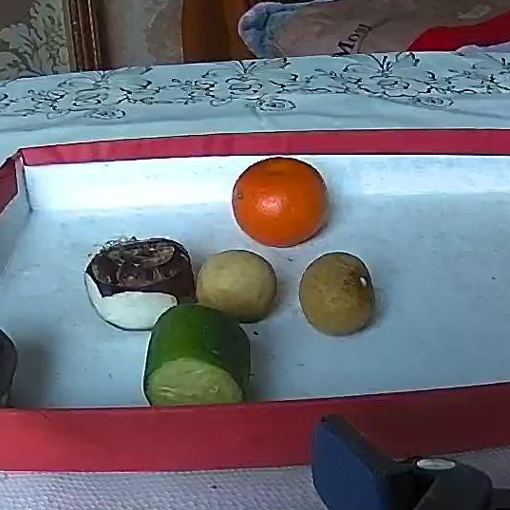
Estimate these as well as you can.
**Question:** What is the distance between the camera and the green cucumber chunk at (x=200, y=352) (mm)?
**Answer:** 207 millimeters

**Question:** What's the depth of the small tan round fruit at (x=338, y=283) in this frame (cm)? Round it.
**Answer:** 25 centimeters

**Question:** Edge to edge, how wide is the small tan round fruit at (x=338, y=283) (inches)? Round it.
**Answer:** 1 inch

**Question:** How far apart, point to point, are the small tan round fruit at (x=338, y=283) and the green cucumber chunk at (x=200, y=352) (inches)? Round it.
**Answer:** 3 inches

